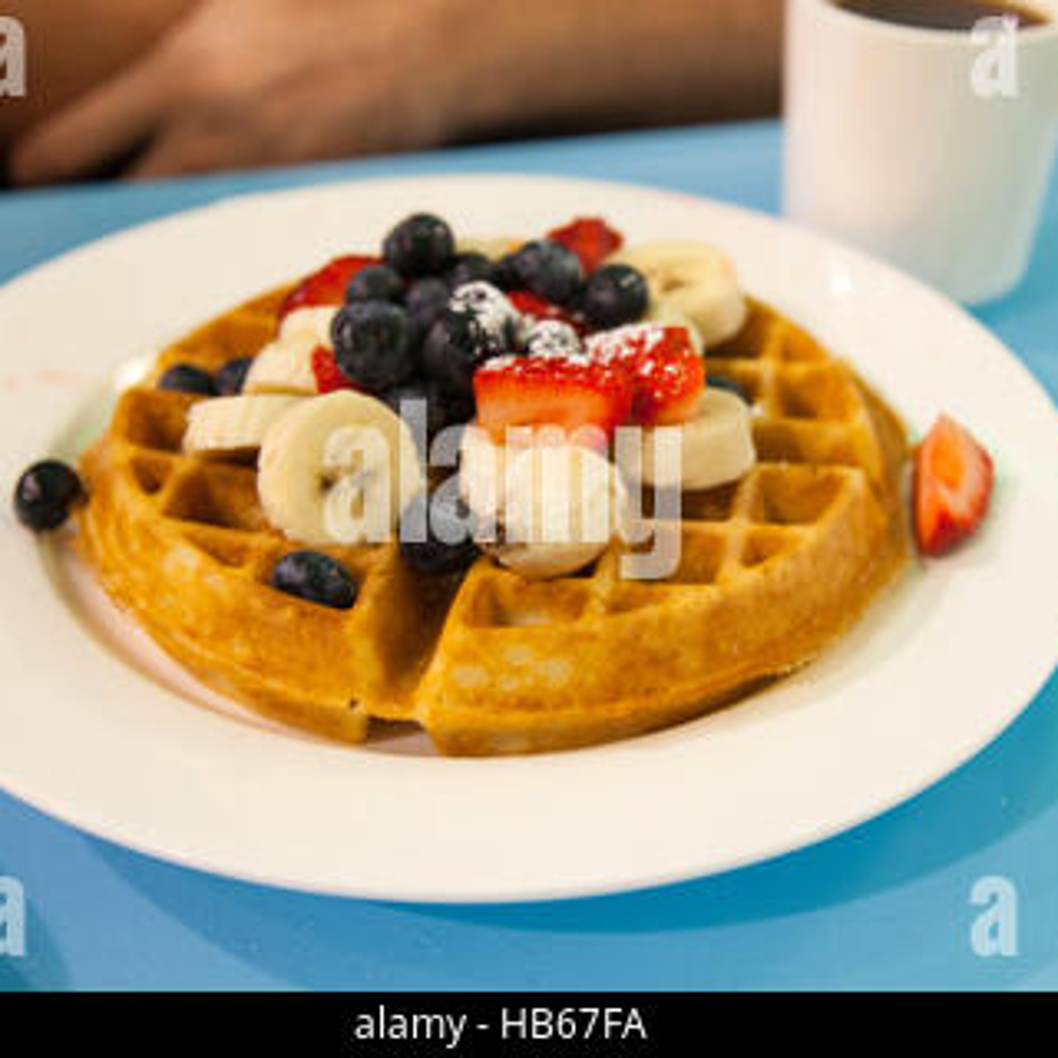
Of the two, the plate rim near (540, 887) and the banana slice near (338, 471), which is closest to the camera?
the plate rim

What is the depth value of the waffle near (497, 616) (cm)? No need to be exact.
about 42 centimetres

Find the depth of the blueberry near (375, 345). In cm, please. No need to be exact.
about 44 centimetres

